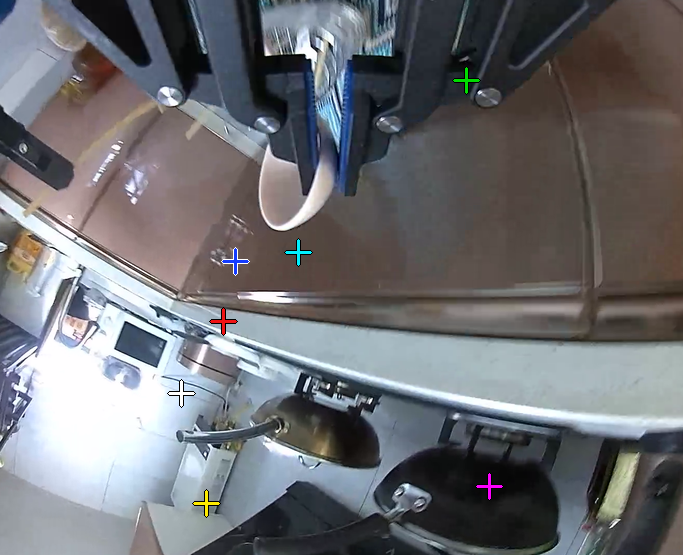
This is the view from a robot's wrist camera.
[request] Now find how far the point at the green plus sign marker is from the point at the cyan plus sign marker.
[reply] Around 43.1 cm
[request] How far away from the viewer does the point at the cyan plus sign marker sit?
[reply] Around 48.5 cm
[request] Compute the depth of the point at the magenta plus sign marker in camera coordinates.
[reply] Around 32.0 cm
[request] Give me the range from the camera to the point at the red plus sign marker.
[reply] Around 55.9 cm
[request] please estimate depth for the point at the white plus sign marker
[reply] Around 147.9 cm
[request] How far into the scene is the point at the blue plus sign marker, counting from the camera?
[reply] Around 70.4 cm
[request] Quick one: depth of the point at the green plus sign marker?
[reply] Around 6.6 cm
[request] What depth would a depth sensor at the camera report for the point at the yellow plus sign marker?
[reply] Around 112.6 cm
